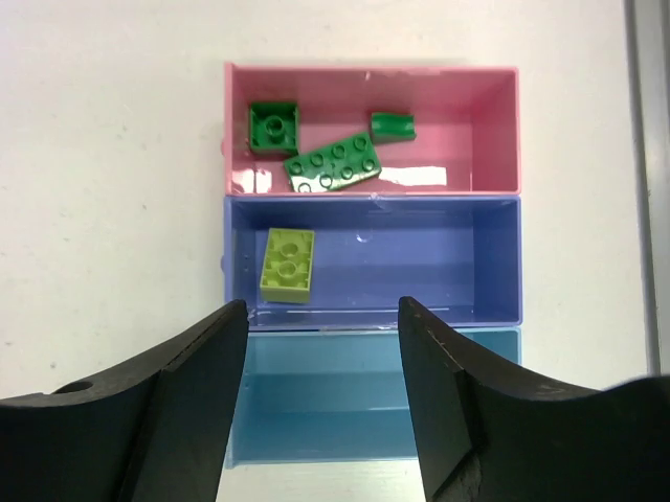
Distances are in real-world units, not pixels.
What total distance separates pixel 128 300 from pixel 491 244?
0.255m

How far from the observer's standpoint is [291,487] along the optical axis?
0.299 meters

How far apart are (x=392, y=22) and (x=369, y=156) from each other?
0.107 m

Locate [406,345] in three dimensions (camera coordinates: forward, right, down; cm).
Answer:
(12.9, 2.2, 2.9)

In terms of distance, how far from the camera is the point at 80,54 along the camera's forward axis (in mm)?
295

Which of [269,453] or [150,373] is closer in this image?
[150,373]

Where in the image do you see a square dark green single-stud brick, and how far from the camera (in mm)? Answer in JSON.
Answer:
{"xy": [272, 128], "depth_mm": 287}

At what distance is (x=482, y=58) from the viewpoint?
1.010ft

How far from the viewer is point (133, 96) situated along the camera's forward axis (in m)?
0.297

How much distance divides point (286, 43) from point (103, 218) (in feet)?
0.603

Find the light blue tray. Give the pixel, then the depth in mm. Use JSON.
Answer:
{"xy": [319, 408], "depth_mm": 296}

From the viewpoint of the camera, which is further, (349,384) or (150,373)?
(349,384)

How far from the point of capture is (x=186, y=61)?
29.8cm

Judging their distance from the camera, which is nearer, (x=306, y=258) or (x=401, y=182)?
(x=306, y=258)

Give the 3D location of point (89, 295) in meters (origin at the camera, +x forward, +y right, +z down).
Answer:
(0.294, -0.178, 0.030)

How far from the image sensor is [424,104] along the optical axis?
28.0 centimetres

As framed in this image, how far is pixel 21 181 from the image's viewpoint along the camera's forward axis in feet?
0.960

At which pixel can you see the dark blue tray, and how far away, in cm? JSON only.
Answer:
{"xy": [440, 267], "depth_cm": 30.1}

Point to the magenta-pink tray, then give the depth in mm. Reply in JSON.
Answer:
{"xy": [372, 71], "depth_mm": 234}

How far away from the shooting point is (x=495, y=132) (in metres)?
0.260

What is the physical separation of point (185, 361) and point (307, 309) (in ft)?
0.685
